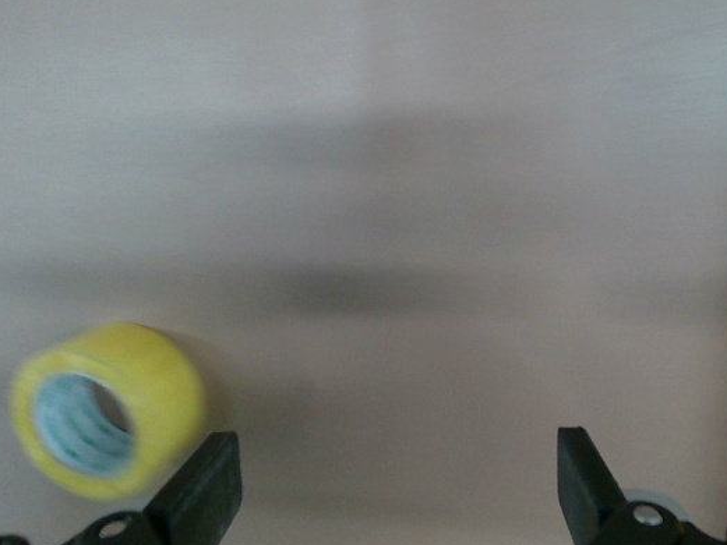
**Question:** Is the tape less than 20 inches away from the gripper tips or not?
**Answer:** Yes.

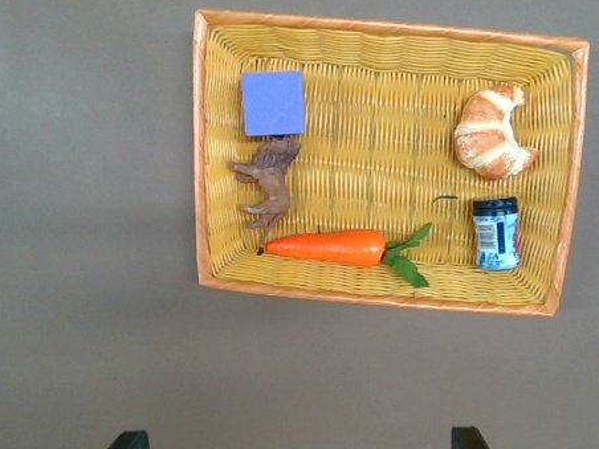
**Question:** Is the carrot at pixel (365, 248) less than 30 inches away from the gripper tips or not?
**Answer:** Yes.

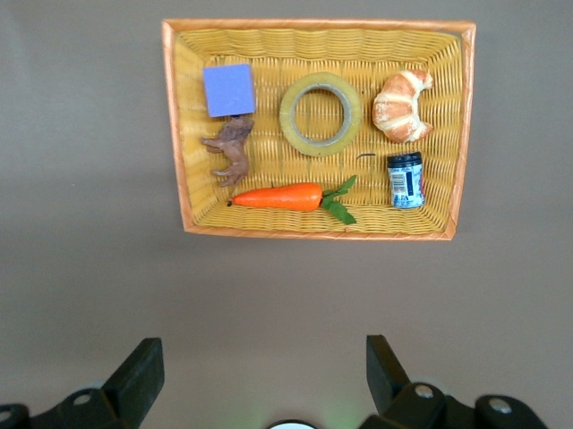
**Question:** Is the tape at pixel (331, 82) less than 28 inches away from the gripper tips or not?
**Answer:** Yes.

